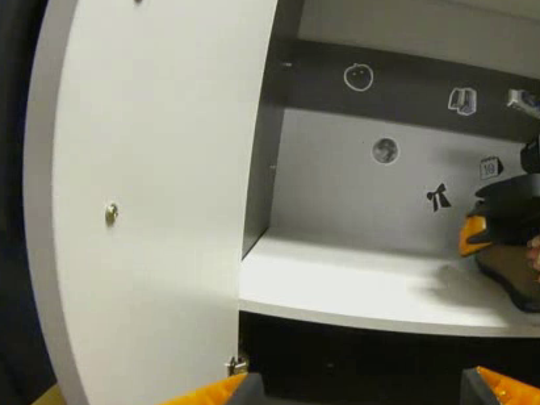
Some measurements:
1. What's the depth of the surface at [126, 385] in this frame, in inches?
The surface at [126, 385] sits about 7.5in away.
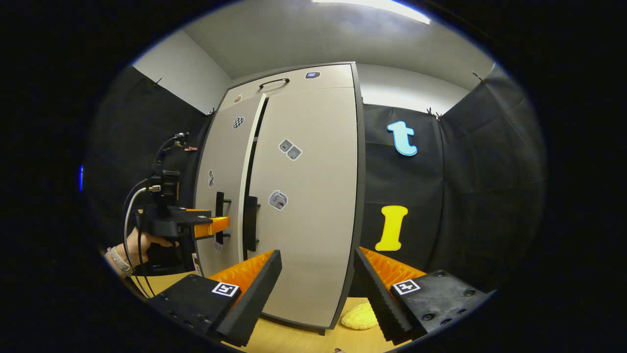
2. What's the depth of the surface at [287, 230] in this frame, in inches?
The surface at [287, 230] sits about 12.8in away.
